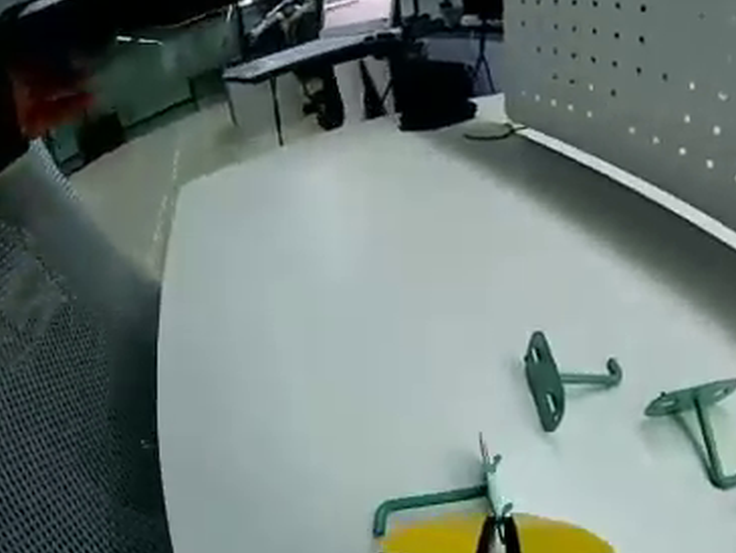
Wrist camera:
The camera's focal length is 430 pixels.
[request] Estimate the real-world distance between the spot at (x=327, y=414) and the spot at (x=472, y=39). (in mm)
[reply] Approx. 2540 mm
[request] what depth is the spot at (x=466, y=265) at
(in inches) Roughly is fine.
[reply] Approx. 10 in
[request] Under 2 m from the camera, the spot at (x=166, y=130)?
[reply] No
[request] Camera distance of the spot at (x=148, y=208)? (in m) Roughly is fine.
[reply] Approx. 3.12 m
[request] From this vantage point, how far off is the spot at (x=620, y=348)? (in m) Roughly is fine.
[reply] Approx. 0.17 m
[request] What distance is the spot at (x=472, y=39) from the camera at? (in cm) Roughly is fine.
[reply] Approx. 219 cm
